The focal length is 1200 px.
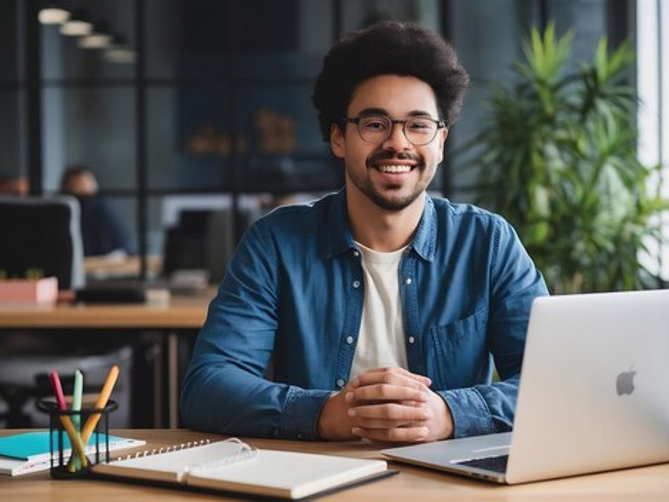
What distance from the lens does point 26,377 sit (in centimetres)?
448

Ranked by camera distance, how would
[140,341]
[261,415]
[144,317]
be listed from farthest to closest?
[140,341], [144,317], [261,415]

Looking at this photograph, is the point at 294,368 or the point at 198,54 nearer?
the point at 294,368

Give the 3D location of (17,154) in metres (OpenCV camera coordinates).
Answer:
(-1.96, -0.60, 7.45)

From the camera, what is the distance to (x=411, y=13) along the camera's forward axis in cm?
712

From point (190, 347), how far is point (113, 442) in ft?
8.58

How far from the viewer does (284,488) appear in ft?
5.00

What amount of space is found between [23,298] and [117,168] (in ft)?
11.0

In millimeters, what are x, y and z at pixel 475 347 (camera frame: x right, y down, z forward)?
(274, 187, 2335)

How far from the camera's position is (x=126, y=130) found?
737cm

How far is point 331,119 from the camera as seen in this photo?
97.4 inches

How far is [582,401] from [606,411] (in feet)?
0.19

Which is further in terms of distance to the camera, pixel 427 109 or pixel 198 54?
pixel 198 54

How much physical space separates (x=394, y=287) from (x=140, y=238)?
5151 millimetres

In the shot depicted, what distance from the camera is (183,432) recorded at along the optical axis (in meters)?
2.05

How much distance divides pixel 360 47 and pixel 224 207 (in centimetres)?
497

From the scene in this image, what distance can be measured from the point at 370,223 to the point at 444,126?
240mm

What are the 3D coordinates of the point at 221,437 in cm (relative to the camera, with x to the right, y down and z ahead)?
(-19, 31, 202)

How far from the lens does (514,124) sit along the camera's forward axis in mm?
5719

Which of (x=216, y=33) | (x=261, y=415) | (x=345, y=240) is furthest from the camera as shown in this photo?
(x=216, y=33)

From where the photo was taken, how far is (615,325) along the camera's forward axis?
64.1 inches

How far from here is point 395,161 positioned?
2.27 m

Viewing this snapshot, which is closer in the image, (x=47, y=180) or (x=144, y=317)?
(x=144, y=317)
